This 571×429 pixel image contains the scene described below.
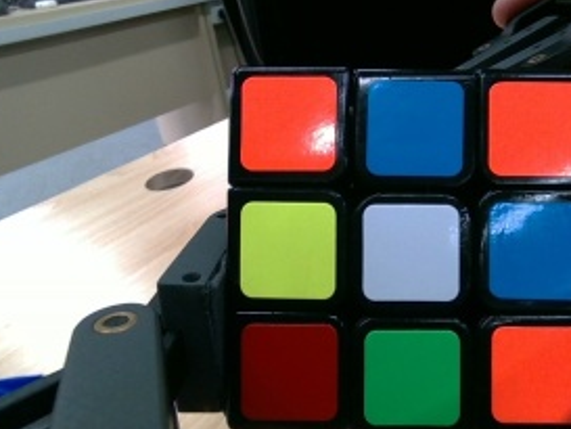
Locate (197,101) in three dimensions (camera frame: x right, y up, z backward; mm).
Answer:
(-346, 456, -1912)

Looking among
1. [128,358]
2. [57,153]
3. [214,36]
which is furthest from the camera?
[214,36]

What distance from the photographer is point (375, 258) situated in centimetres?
7.4

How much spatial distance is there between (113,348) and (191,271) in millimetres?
17

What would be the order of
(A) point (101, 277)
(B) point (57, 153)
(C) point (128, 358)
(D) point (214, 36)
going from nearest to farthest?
(C) point (128, 358)
(A) point (101, 277)
(B) point (57, 153)
(D) point (214, 36)

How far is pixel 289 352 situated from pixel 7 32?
1621 millimetres

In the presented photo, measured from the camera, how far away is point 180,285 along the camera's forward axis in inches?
2.90

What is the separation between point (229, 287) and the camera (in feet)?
0.256

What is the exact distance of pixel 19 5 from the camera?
5.092 feet

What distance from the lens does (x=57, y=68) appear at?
59.61 inches

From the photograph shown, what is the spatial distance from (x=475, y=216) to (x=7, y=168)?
166.2 cm

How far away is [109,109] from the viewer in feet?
5.448

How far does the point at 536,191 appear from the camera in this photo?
0.070 metres

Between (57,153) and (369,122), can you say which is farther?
(57,153)

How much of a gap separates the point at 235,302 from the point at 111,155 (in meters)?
1.954

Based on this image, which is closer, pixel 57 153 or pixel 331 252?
pixel 331 252

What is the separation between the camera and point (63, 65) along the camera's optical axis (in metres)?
1.526

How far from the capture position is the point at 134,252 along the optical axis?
379mm

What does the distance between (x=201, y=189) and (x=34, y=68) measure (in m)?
1.275

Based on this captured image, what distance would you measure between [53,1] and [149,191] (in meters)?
1.474

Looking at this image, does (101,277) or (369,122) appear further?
(101,277)

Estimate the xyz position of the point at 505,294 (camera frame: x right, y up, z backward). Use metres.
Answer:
(0.036, -0.013, -0.070)

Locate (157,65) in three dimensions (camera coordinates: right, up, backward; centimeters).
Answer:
(-45.7, 54.2, -174.8)
